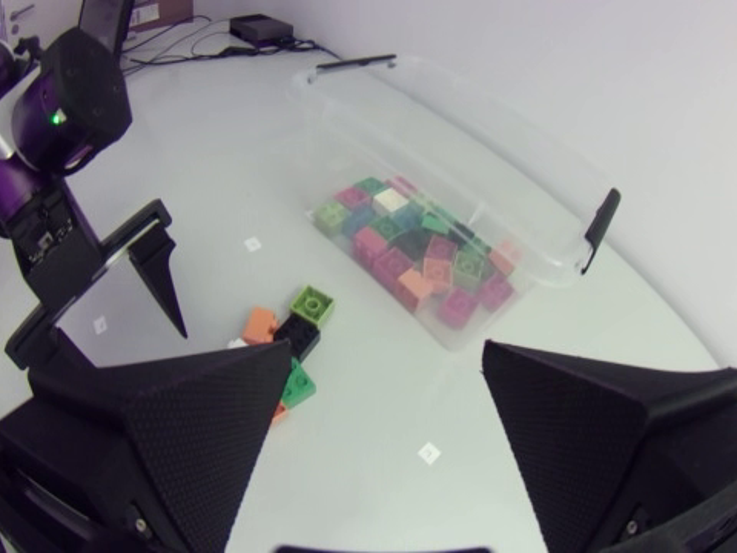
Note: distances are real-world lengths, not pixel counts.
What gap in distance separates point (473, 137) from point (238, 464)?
1.221ft

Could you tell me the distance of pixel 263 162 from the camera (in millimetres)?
472

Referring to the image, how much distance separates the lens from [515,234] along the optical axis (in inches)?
7.30

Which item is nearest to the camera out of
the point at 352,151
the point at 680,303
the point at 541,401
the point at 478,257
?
the point at 541,401

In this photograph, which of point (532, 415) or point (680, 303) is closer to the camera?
point (532, 415)

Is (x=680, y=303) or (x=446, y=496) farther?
(x=680, y=303)

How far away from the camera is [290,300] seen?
1.133ft

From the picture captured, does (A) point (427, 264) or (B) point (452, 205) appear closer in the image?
(B) point (452, 205)

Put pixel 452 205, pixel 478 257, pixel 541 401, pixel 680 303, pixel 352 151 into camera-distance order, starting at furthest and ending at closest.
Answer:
pixel 680 303, pixel 352 151, pixel 478 257, pixel 452 205, pixel 541 401

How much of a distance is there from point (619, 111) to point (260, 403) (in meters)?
0.577

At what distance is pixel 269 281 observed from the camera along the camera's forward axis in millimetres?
353

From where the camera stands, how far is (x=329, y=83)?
30.2 centimetres

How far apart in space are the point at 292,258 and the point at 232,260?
67 mm

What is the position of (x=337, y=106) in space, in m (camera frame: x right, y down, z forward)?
(-0.026, -0.129, 0.244)

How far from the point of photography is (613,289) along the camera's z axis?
16.66 inches

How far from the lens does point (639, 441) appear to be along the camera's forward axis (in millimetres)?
37

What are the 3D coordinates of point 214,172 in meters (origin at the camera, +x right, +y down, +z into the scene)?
(-0.220, -0.143, 0.445)

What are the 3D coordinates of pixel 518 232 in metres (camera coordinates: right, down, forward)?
(0.085, -0.025, 0.186)

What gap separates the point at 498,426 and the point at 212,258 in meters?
0.340

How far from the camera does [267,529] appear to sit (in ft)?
0.703

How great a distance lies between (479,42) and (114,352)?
0.709 meters

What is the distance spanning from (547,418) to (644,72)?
1.783 ft

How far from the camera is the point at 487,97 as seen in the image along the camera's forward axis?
1.054 ft
